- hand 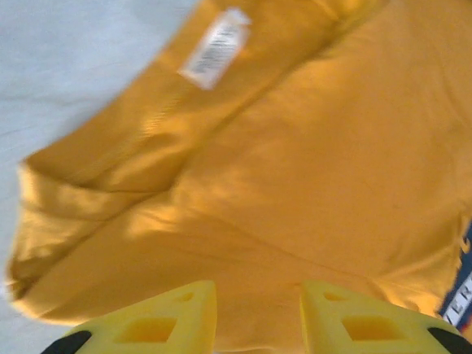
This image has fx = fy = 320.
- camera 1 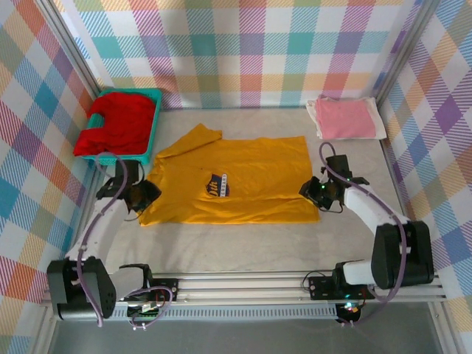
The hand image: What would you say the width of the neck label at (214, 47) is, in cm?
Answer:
Close to 1.9cm.
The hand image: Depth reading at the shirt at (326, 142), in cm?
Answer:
Close to 19.7cm.
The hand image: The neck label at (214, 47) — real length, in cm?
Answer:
It's 4.8cm long.
